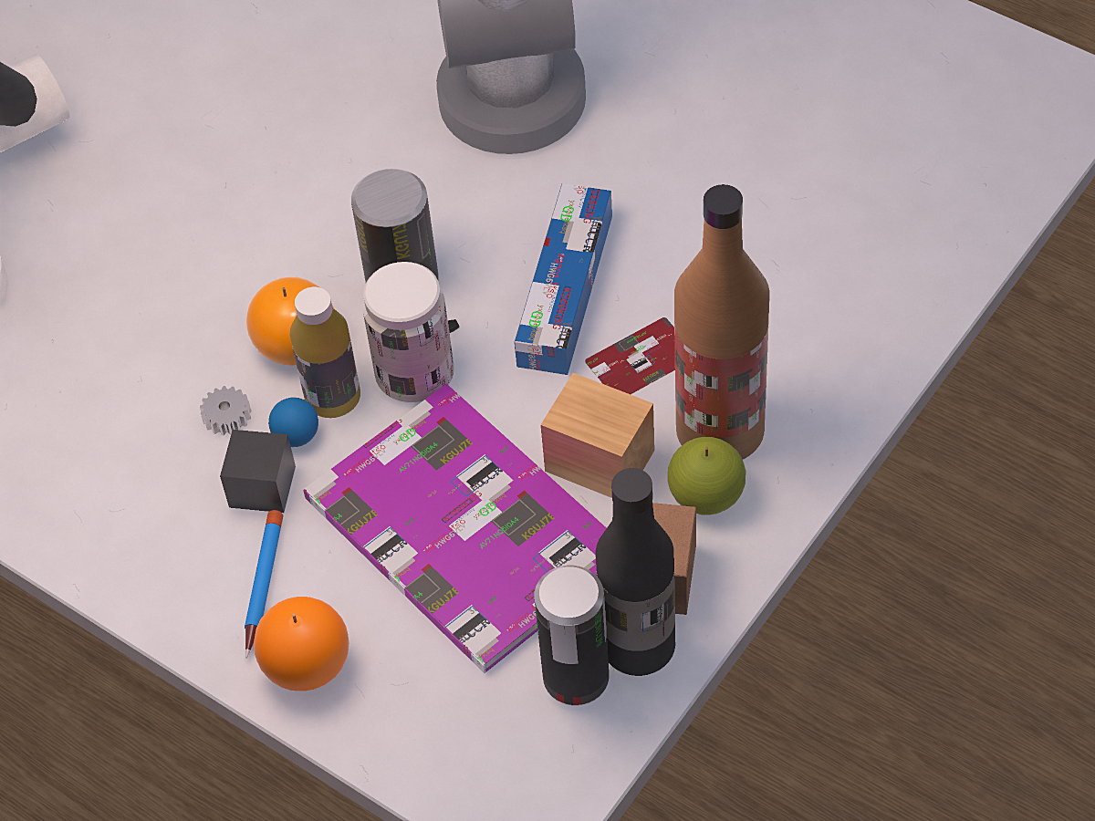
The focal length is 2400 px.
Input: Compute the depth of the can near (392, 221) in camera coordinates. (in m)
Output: About 2.05 m
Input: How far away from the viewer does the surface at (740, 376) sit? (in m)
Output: About 1.94 m
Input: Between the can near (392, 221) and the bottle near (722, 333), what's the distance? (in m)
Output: About 0.33 m
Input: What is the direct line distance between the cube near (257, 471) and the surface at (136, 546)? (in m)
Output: About 0.12 m
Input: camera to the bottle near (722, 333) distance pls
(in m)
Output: About 1.89 m
